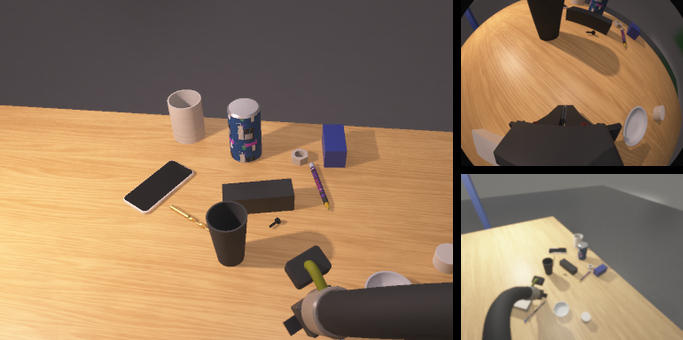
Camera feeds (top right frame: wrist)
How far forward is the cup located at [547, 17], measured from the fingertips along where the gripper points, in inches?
1.0 in
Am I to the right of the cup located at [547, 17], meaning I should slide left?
Yes
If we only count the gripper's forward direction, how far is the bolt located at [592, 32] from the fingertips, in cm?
10.5 cm
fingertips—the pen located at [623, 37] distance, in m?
0.261 m
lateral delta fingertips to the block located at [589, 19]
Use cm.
Right 5.4 cm
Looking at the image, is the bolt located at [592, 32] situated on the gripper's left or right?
Right
